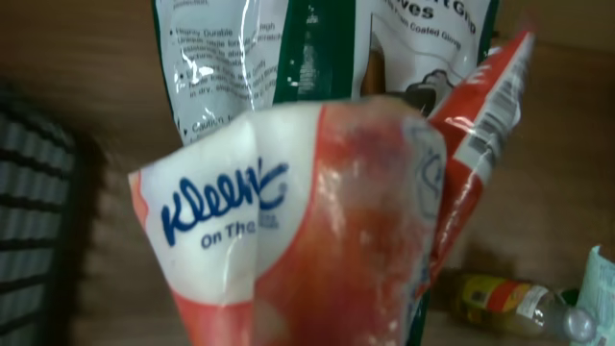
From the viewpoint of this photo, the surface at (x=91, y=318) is 36.2 centimeters away.
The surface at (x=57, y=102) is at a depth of 40.5 centimeters.
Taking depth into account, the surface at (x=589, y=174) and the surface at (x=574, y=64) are 19.7 centimeters apart.
